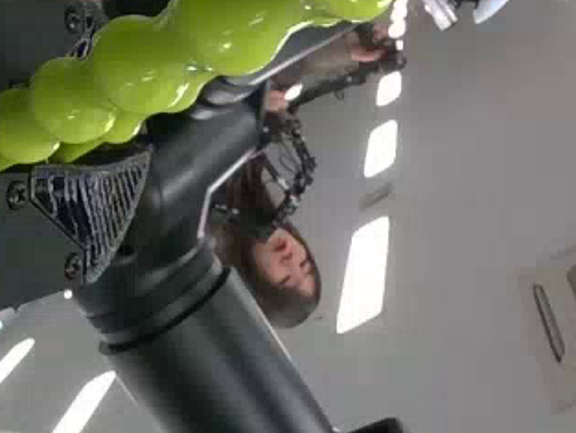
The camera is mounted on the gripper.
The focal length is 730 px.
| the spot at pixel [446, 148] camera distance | 15.1 feet |
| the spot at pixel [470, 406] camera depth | 8.8 feet |
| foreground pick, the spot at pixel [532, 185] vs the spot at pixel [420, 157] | the spot at pixel [532, 185] |
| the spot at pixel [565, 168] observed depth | 11.6 feet |
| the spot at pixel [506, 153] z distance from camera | 13.2 feet |
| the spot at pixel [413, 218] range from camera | 13.5 feet |
